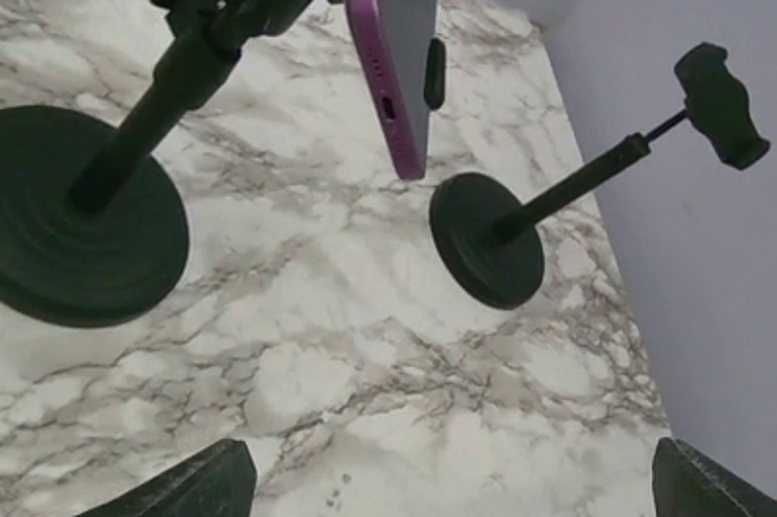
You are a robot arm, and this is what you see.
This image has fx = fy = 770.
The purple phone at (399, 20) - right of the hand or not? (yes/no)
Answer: No.
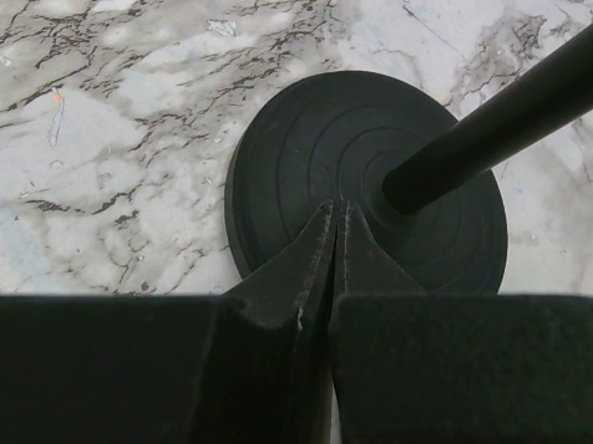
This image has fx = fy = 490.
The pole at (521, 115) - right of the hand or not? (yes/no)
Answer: Yes.
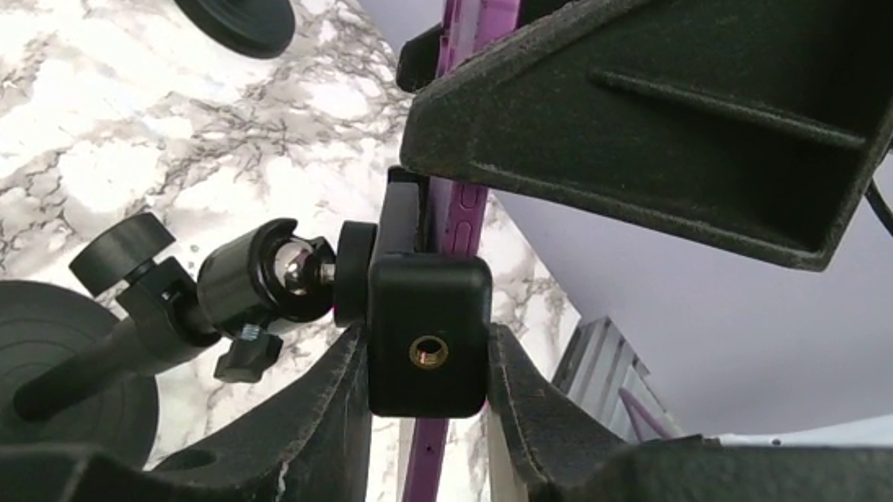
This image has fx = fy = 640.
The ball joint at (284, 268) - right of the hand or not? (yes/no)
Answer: No.
